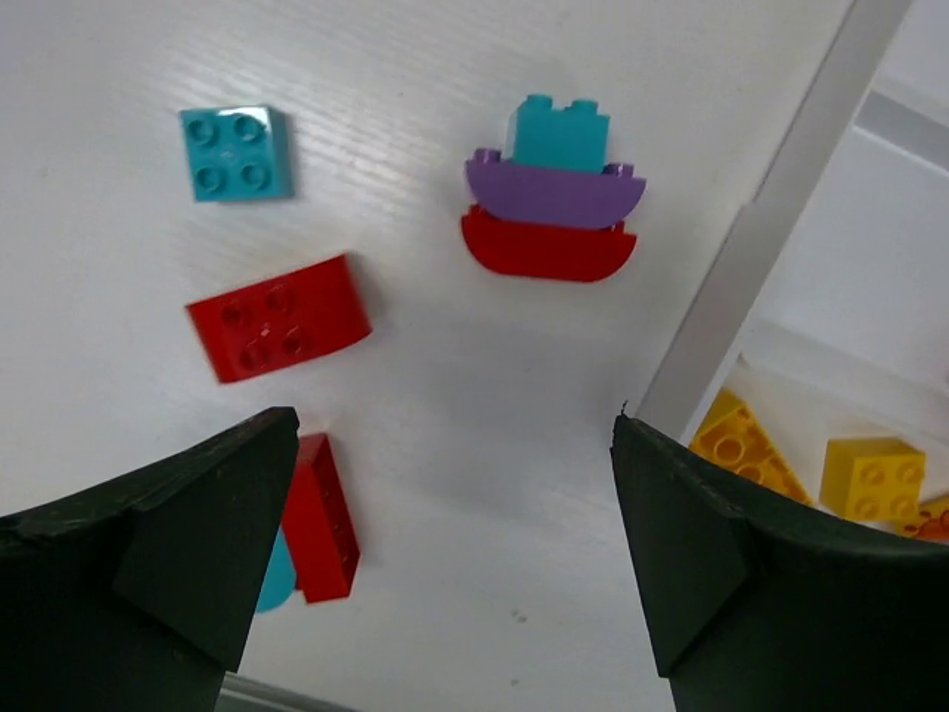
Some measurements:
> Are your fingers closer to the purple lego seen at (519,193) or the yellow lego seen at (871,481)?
The purple lego.
